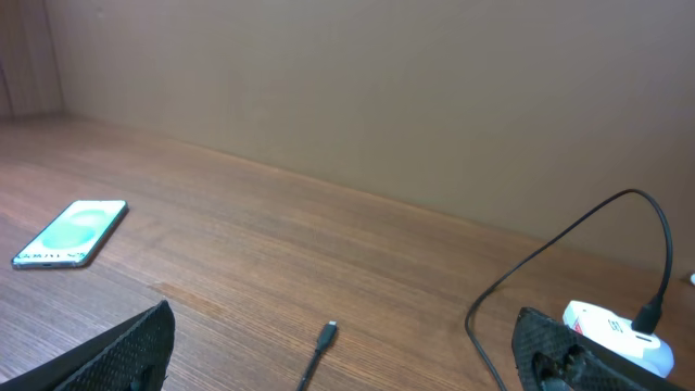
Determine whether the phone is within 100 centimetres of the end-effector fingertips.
Yes.

